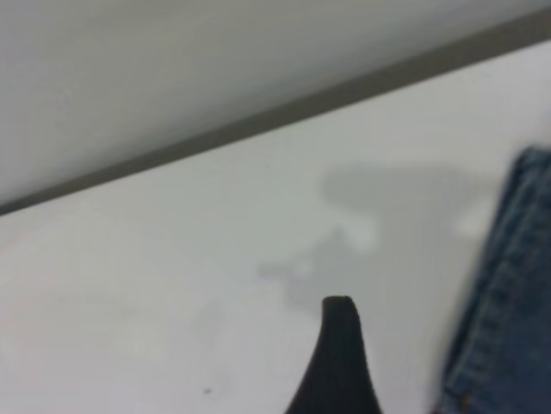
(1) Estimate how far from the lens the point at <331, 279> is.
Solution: 31.0cm
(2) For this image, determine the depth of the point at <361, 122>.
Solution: 31.6cm
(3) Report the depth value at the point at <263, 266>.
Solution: 32.1cm
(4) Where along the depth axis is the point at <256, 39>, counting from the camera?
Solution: 31.7cm
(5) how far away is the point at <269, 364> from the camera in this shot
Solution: 31.0cm
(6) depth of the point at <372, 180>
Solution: 30.8cm
